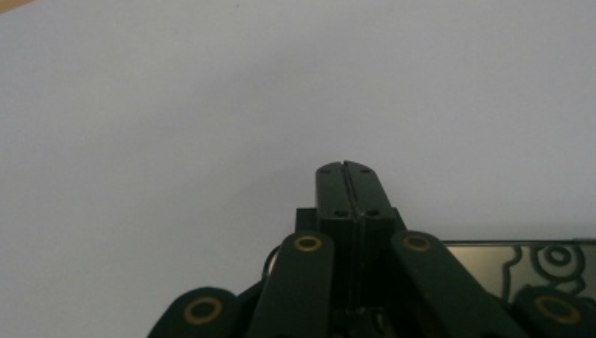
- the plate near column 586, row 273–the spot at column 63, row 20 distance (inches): 9.7
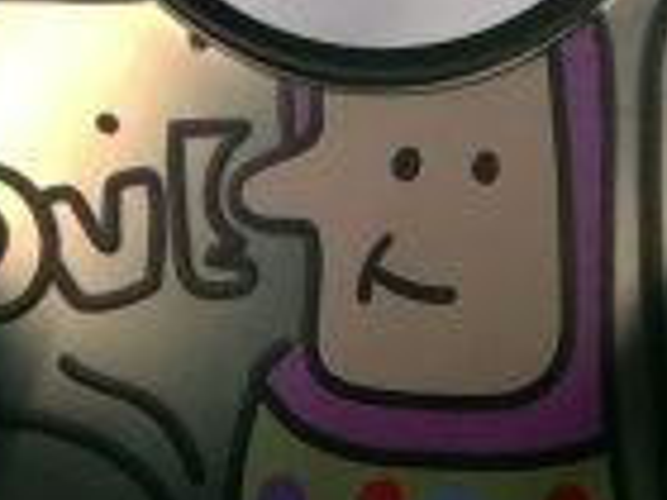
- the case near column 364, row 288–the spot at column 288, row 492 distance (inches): 0.7
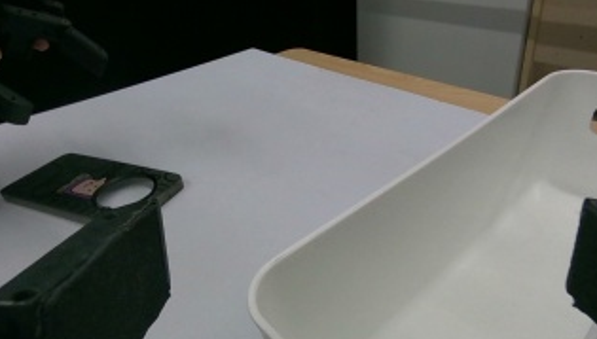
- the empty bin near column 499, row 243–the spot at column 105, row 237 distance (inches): 10.3
